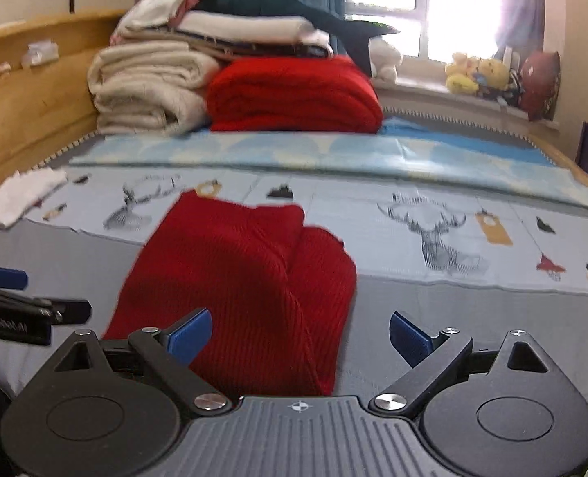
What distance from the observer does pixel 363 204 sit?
2.007 feet

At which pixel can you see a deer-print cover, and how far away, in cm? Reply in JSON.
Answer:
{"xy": [426, 228], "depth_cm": 53.9}

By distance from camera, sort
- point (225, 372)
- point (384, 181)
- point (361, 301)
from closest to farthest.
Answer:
point (225, 372), point (361, 301), point (384, 181)

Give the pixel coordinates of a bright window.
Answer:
(447, 3)

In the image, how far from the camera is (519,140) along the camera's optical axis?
1.10 meters

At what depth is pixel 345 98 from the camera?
0.85 meters

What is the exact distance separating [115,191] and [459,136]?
3.888ft

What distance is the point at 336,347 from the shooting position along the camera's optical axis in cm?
27.5

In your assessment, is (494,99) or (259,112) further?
(494,99)

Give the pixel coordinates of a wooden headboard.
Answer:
(30, 102)

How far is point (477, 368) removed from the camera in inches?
3.04

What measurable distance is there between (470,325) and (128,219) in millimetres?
642

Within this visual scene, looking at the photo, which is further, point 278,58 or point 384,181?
point 278,58

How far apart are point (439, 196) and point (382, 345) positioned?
439 mm

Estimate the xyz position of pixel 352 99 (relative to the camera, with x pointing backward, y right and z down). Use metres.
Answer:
(-0.849, 0.174, -0.421)

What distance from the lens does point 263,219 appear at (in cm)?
41.1

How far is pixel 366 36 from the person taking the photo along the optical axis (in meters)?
0.88

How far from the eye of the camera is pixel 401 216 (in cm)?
57.5

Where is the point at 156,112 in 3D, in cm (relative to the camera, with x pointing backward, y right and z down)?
(-97.9, -50.9, -46.3)

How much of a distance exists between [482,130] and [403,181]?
32.90 inches

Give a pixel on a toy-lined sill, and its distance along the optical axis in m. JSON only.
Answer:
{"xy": [460, 95], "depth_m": 1.162}
